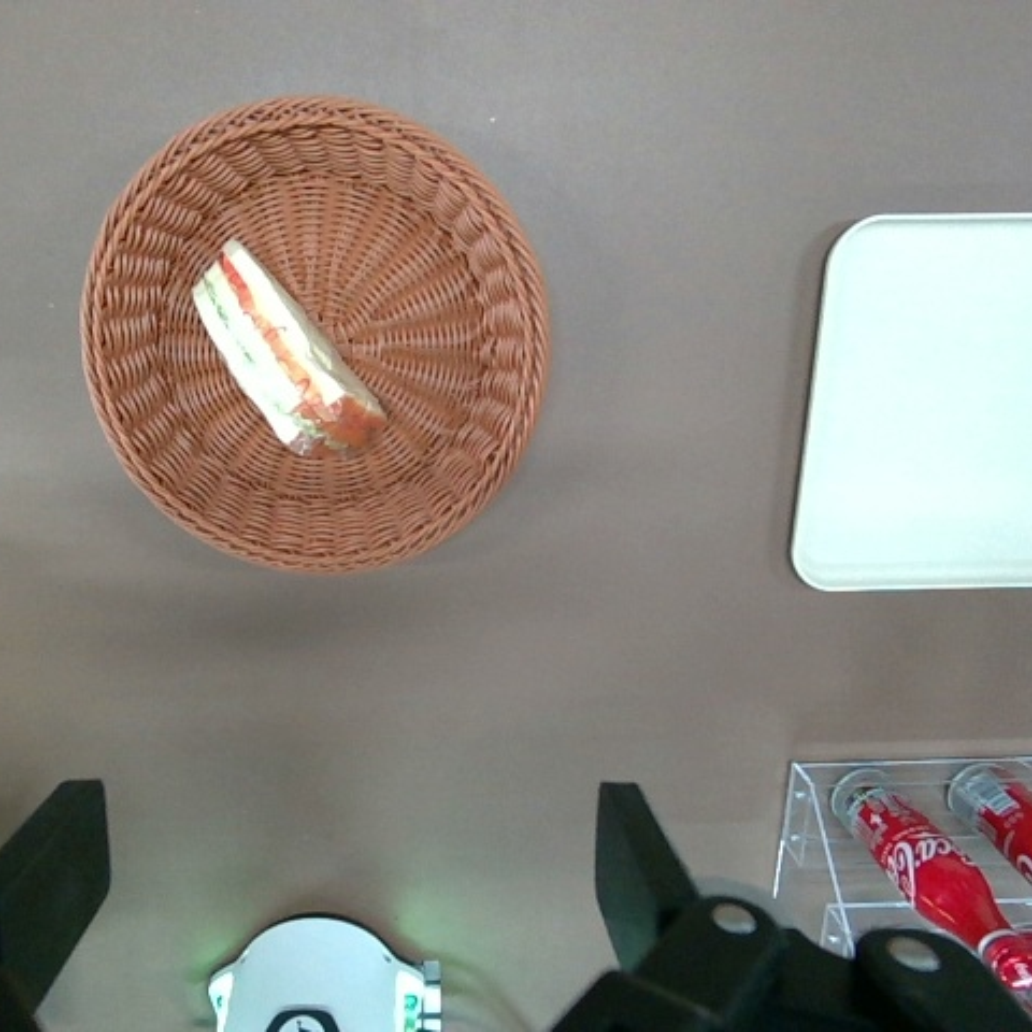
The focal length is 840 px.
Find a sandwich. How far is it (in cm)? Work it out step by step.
Location: (282, 351)
Endpoints: (241, 388), (315, 329)
Size in the image = √((315 − 241)² + (388 − 329)²) = 95 px
Actual size ≈ 5.5 cm
Depth = focal length × actual size ÷ size in the image = 840 × 5.5 ÷ 95 = 48.6 cm
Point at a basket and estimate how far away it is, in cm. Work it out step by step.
Location: (459, 259)
Endpoints: (314, 97), (314, 572)
Size in the image = 572 − 97 = 475 px
Actual size ≈ 29.3 cm
Depth = focal length × actual size ÷ size in the image = 840 × 29.3 ÷ 475 = 51.8 cm
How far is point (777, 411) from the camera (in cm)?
59.2
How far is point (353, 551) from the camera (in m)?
0.57
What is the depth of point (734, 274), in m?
0.56
